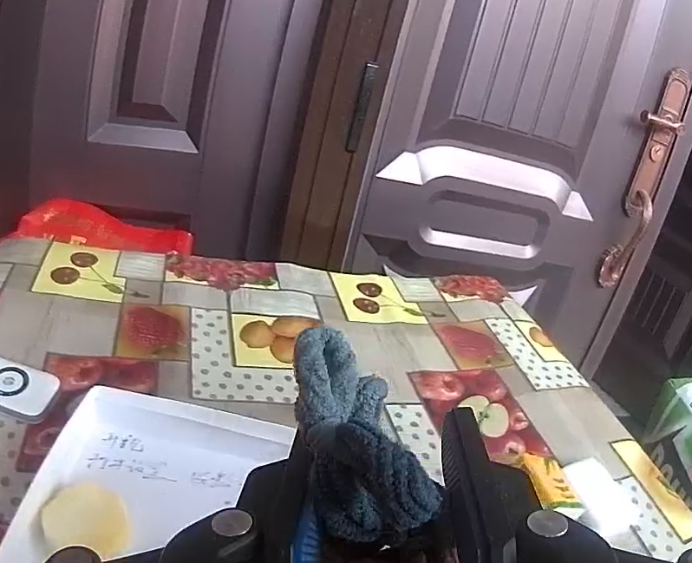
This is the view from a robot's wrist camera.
Tell me the distance from the camera to the spot at (296, 250). Roughly is fine. Don't use digits.
Answer: nine hundred millimetres
Tell me the distance from the camera to the spot at (460, 507). Roughly is fine. Don't use digits.
Answer: eighty-nine millimetres
Tell me the distance from the camera to the spot at (398, 539). Roughly is fine. Don't use digits.
Answer: ninety-five millimetres
